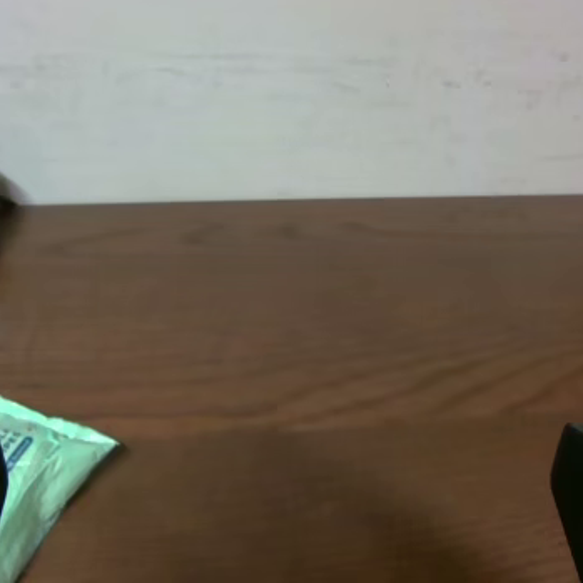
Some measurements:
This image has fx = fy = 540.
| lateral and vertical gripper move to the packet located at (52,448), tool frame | 0.111 meters to the left and 0.117 meters down |
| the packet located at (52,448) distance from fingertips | 0.212 meters |
